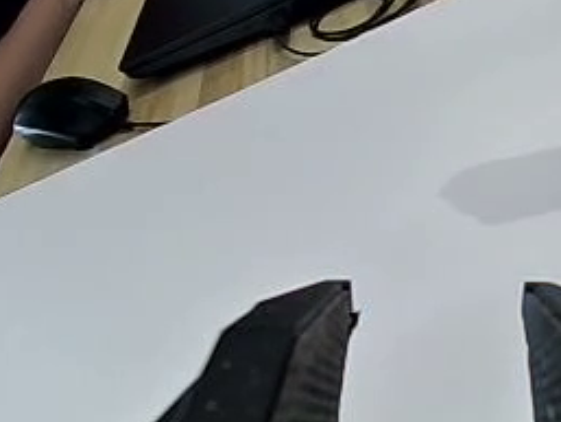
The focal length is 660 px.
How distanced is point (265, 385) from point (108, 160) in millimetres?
449

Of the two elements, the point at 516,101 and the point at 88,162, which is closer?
the point at 516,101

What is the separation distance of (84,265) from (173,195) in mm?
63

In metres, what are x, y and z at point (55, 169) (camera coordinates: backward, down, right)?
(-0.548, -0.027, -0.159)

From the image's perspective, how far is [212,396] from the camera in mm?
69

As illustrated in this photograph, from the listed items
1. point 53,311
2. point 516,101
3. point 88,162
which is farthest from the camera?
point 88,162

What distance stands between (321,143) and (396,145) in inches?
2.06

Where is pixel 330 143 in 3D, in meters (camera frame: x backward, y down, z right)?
(-0.380, -0.038, 0.029)

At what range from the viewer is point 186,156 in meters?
0.450

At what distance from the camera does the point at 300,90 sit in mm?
442

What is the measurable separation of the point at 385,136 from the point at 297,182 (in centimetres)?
5.3

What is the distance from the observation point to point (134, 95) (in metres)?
0.588

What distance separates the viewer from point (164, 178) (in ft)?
1.455

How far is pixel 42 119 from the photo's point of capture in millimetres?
555

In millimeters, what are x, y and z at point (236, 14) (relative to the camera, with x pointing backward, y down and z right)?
(-546, -147, -29)

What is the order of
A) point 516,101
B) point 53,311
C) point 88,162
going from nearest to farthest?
point 516,101, point 53,311, point 88,162

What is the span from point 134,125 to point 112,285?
0.600 ft

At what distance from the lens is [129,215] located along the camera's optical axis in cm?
42.8

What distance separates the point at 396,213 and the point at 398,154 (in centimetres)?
4.4

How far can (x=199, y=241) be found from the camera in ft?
1.215

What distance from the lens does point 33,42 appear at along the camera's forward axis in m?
0.891

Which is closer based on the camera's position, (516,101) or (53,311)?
(516,101)
